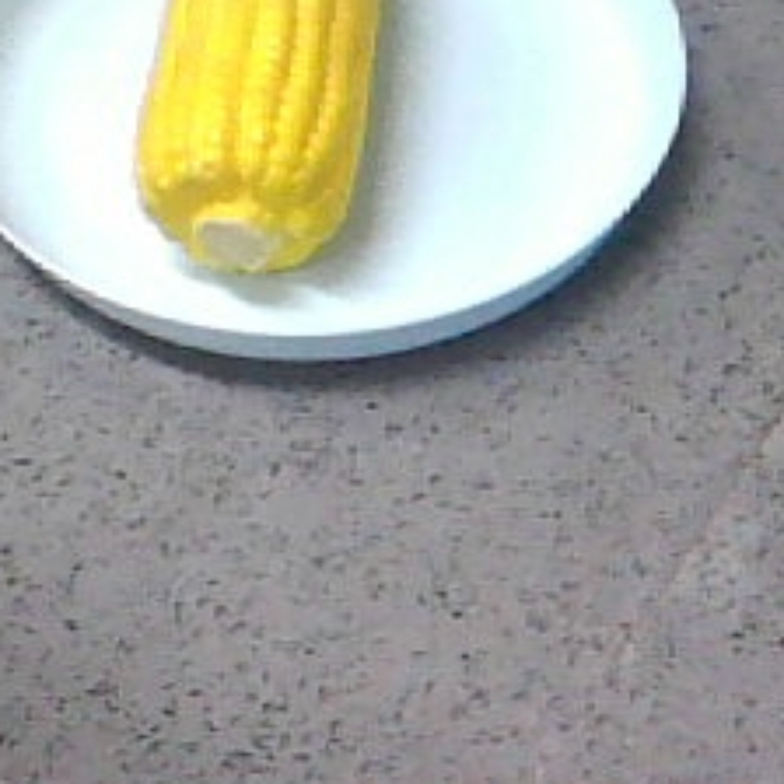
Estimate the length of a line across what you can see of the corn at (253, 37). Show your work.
Actual span: about 4.9 cm
Edge pixels: (164, 20), (374, 61)
Apparent span = sqrt((374 - 164)^2 + (61 - 20)^2) = 214 px
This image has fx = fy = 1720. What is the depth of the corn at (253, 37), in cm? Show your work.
Depth = focal length * actual span / apparent span = 1720 * 4.9 / 214 = 39.4 cm
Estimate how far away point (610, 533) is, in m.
0.376
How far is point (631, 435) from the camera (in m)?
0.391
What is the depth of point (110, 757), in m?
0.344
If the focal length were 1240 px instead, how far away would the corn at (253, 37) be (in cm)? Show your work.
Depth = focal length * actual span / apparent span = 1240 * 4.9 / 214 = 28.4 cm
